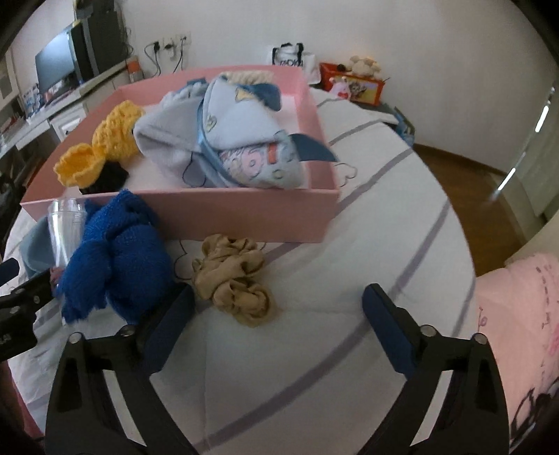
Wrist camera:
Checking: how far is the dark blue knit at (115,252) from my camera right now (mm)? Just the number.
83
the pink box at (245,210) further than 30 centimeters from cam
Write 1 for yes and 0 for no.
0
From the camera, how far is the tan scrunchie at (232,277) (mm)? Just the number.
98
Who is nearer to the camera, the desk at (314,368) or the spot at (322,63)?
desk at (314,368)
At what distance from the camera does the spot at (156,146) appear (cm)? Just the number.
11.7
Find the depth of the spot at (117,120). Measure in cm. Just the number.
14.1
